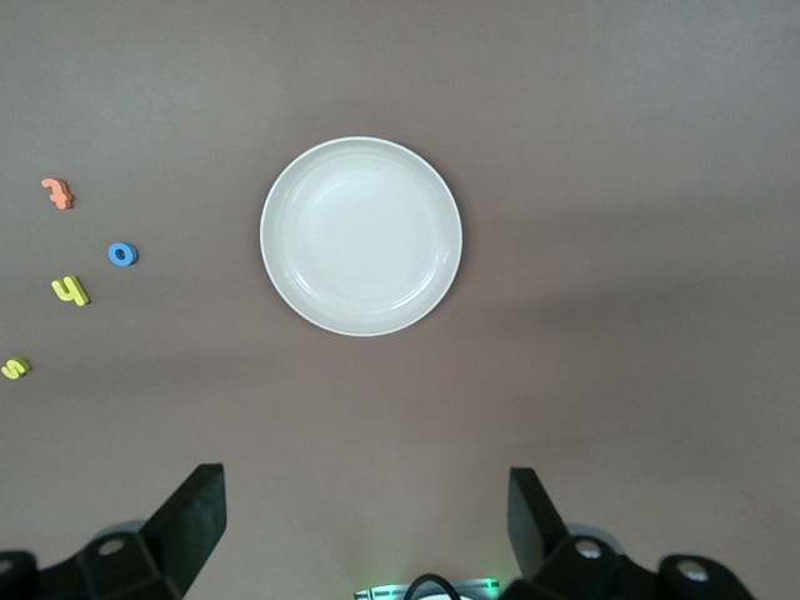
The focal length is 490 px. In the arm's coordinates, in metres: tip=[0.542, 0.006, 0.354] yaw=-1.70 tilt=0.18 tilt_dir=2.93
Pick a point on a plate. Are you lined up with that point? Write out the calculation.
Plate: at (363, 221)
Spot straight below the gripper: (393, 260)
Error right in the picture ≈ -0.030 m
Error up in the picture ≈ 0.040 m
Picture right, in the arm's axes = (cos(yaw), sin(yaw)) = (cos(-1.70), sin(-1.70)) = (-0.129, -0.992)
Picture up, in the arm's axes = (-sin(yaw), cos(yaw)) = (0.992, -0.129)
Move = error right × picture right + error up × picture up = -0.030 × (-0.129, -0.992) + 0.040 × (0.992, -0.129) = (0.044, 0.025) m
Goal = tip + move = (0.542, 0.006) + (0.044, 0.025) = (0.586, 0.031) m
Distance to move = √(0.044² + 0.025²) = 0.051 m
Lined up (within 0.02 m)? 0.051 ≥ 0.02, so no
